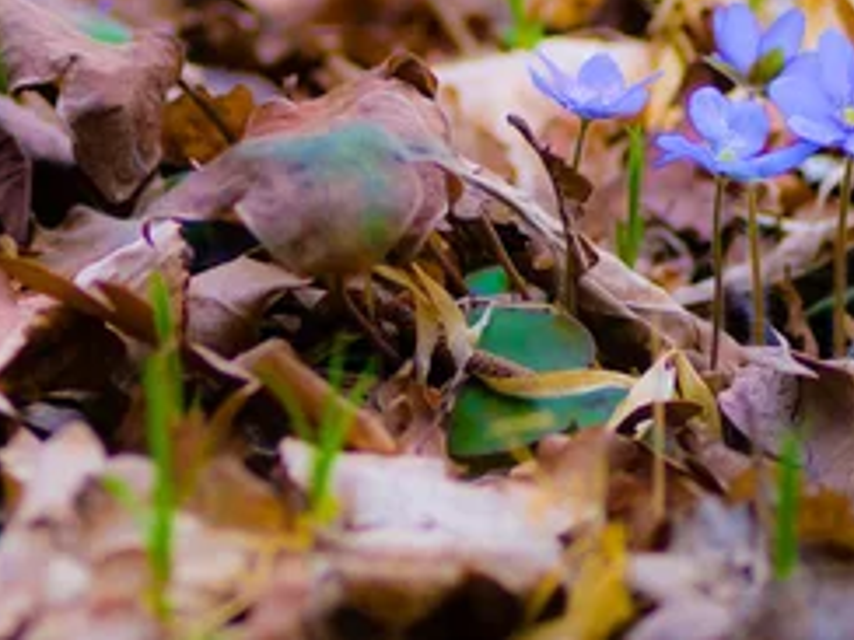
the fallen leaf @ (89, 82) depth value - 570 millimetres
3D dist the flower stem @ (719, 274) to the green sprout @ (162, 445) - 119 millimetres
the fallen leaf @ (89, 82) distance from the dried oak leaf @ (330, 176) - 70 millimetres
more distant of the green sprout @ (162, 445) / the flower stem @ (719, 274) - the flower stem
